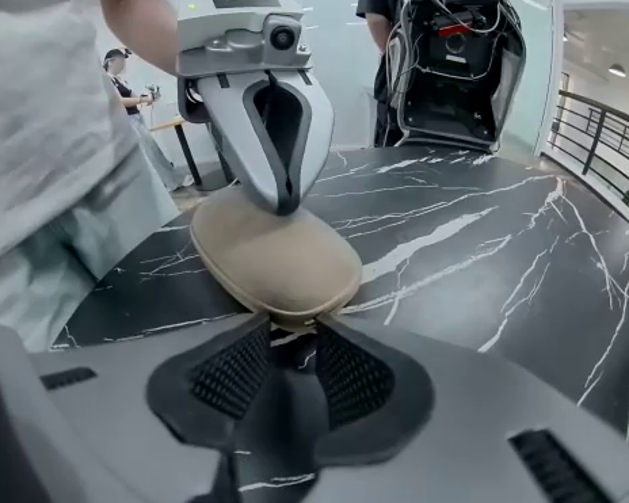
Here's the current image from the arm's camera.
* **which nearer the spot at (191, 209) or the case seen at (278, 256):** The case seen at (278, 256).
* **the spot at (376, 149) vs the spot at (324, 45) closest:** The spot at (376, 149).
* **distance from camera to the spot at (275, 271):** 12.1cm.
